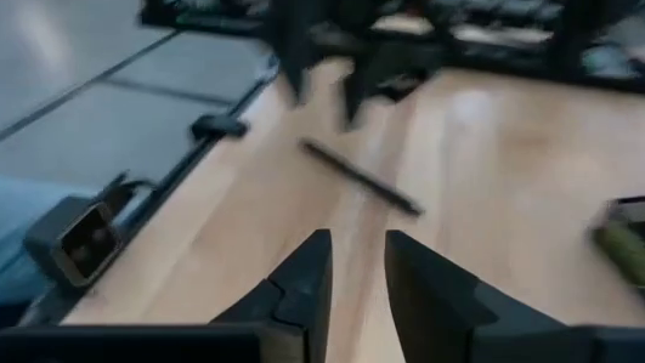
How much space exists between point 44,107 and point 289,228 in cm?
230.4

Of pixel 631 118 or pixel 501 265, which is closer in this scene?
pixel 501 265

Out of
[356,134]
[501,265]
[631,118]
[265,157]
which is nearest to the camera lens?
[501,265]

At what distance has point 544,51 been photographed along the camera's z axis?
1.692ft

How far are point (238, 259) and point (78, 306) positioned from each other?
0.357ft

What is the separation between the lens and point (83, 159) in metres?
1.720

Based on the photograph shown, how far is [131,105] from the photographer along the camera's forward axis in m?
2.088

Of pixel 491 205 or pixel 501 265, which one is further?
pixel 491 205

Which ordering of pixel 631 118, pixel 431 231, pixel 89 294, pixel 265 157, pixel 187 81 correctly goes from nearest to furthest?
pixel 89 294 < pixel 431 231 < pixel 265 157 < pixel 631 118 < pixel 187 81

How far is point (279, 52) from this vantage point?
27.6cm

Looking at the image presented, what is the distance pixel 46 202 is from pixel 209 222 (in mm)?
364

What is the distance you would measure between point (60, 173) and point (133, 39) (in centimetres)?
150.8

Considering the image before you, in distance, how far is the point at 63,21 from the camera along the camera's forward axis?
299.0 cm

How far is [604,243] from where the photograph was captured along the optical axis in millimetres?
299

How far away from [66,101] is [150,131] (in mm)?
628

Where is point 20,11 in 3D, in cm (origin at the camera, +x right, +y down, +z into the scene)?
(-247.3, -139.1, 313.4)

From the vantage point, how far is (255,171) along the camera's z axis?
36.6 centimetres

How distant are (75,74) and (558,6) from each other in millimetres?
2629

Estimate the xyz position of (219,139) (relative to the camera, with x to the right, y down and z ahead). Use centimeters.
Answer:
(-10.7, -4.4, 40.5)

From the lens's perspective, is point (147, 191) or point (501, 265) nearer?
point (501, 265)

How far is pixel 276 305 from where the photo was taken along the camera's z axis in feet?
0.209

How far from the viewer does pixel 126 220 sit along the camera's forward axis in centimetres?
31.7

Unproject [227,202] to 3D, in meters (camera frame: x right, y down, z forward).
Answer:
(-0.081, 0.018, 0.336)
